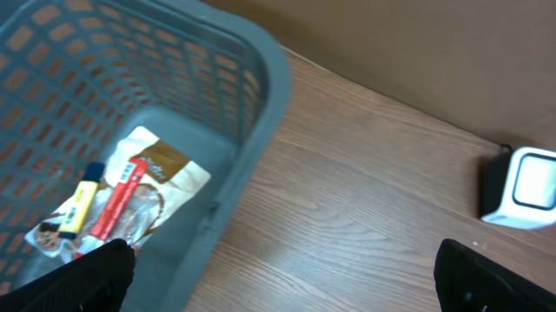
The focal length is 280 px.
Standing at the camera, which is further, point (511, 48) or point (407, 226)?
point (407, 226)

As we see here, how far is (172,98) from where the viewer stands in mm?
432

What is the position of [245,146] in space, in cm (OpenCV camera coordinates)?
(-2.5, -0.8, 21.5)

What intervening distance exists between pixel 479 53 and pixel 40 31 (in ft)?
1.799

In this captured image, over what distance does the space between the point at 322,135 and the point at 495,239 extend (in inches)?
13.80

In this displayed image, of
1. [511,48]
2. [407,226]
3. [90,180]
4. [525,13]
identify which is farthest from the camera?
[407,226]

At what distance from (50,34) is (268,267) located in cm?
41.9

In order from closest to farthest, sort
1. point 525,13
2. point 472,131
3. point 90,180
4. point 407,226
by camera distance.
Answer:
1. point 525,13
2. point 90,180
3. point 407,226
4. point 472,131

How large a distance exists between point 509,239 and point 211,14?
58.6 centimetres

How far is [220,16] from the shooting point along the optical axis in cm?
24.9

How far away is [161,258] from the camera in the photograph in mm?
423

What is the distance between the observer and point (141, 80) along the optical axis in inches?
16.41

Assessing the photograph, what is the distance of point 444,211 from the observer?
495 millimetres

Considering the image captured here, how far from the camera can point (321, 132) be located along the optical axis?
1.733 feet

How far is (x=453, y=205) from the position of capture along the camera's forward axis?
0.499m

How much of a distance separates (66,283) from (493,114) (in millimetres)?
600

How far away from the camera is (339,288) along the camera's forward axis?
451 millimetres

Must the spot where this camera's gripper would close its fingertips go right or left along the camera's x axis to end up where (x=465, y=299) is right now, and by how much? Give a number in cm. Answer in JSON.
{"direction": "right", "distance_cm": 5.1}

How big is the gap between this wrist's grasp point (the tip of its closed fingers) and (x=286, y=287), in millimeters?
393

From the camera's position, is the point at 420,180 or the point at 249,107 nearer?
the point at 249,107

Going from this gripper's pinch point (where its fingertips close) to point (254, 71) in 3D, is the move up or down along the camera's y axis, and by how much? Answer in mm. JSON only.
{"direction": "up", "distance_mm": 114}

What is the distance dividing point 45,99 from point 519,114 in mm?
683

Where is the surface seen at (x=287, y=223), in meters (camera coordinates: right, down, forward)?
(0.014, 0.112, 0.477)

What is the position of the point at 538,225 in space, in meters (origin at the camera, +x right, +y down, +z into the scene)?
(0.422, 0.112, 0.454)

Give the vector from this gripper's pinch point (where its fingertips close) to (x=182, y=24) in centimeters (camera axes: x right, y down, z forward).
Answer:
(-9.0, -15.9, 17.1)

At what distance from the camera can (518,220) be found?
45.1 cm
